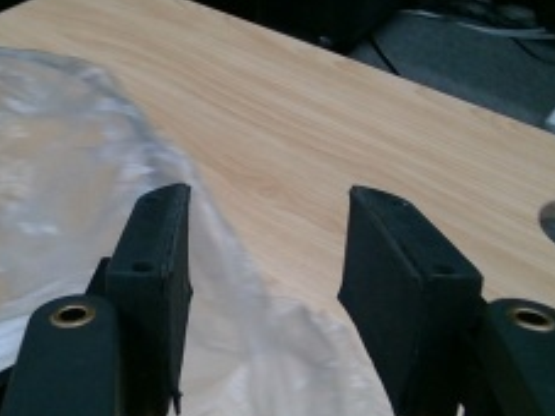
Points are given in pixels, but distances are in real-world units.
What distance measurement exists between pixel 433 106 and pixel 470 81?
1.304 meters

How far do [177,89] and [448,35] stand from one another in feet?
5.223

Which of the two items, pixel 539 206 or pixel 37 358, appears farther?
pixel 539 206

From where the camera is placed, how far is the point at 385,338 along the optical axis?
8.7cm

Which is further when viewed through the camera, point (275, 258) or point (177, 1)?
point (177, 1)

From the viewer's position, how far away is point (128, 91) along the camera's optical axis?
431 millimetres

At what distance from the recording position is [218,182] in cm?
35.9

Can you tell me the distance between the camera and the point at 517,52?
68.87 inches

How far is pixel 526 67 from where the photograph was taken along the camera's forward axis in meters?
1.688

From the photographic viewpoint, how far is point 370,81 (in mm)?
452

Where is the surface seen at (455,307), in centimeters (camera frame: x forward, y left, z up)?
(7.5, -2.4, -1.3)

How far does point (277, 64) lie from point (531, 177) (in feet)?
0.721

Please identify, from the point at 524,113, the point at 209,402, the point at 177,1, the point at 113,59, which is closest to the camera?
the point at 209,402

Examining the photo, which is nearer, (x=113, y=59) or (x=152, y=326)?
(x=152, y=326)

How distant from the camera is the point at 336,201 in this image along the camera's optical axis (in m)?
0.353

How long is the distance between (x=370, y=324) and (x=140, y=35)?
1.539ft

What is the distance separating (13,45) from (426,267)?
0.510 m

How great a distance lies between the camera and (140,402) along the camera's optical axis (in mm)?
75

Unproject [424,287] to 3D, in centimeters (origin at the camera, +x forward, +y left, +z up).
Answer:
(7.5, -2.0, -1.1)

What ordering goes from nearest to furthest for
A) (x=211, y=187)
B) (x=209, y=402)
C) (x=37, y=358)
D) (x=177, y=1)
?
1. (x=37, y=358)
2. (x=209, y=402)
3. (x=211, y=187)
4. (x=177, y=1)

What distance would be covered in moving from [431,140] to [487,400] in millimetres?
348

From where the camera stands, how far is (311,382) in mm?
252

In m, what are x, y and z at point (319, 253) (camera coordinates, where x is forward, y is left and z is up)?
(0.322, -0.024, -0.027)
